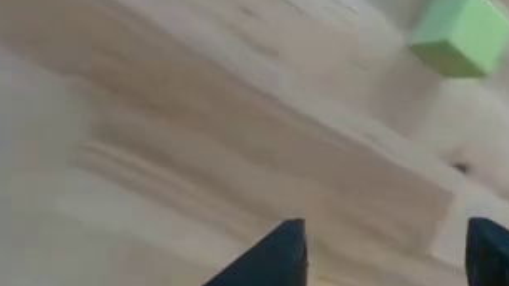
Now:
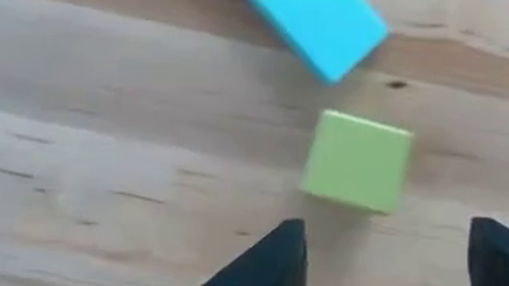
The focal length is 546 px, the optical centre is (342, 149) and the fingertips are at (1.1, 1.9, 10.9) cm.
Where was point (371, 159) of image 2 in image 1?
[486, 35]
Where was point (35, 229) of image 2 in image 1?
[203, 1]
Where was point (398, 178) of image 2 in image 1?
[497, 52]
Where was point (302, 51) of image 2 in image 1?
out of view
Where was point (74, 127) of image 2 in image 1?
out of view
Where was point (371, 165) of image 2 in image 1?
[484, 39]
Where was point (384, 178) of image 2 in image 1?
[489, 49]
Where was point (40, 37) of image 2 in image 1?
out of view
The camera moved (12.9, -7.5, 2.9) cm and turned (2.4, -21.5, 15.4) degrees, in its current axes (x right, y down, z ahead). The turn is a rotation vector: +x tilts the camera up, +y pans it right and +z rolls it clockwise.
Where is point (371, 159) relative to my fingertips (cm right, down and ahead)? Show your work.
Same point in image 1: (486, 35)
Lens distortion: small
With the camera's turn undone = (486, 35) rotated by (-2.4, 21.5, -15.4) degrees = (694, -30)
Shift in x = 694 - 371 = 323 px
Pixels from centre = 694 - 342 = 352 px
Depth = (focal length * move right - pixels from centre * move ahead) / shift = (546 * 12.9 - 352 * 2.9) / 323 = (7043.4 - 1020.8) / 323 = 6022.6 / 323 = 18.6 cm
Right of the camera = (x - centre x) * depth / focal length = (371 - 342) * 18.6 / 546 = 1.0 cm
Down from the camera = (y - centre y) * depth / focal length = (159 - 149) * 18.6 / 546 = 0.3 cm
From the fingertips = (right, down, depth) - fingertips = (1.0, 0.3, 18.6) - (1.1, 1.9, 10.9) = (-0.1, -1.6, 7.7) cm
Would the fingertips close on that exact spot? no
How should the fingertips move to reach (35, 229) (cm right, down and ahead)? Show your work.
Same point in image 1: (203, 1)
Lens distortion: small
With the camera's turn undone = (203, 1) rotated by (-2.4, 21.5, -15.4) degrees = (379, 43)
Shift in x = 379 - 35 = 344 px
Pixels from centre = 379 - 342 = 37 px
Depth = (focal length * move right - pixels from centre * move ahead) / shift = (546 * 12.9 - 37 * 2.9) / 344 = (7043.4 - 107.3) / 344 = 6936.1 / 344 = 20.2 cm
Right of the camera = (x - centre x) * depth / focal length = (35 - 342) * 20.2 / 546 = -11.4 cm
Down from the camera = (y - centre y) * depth / focal length = (229 - 149) * 20.2 / 546 = 3.0 cm
From the fingertips = (right, down, depth) - fingertips = (-11.4, 3.0, 20.2) - (1.1, 1.9, 10.9) = (-12.5, 1.1, 9.3) cm
Would the fingertips close on that exact spot? no
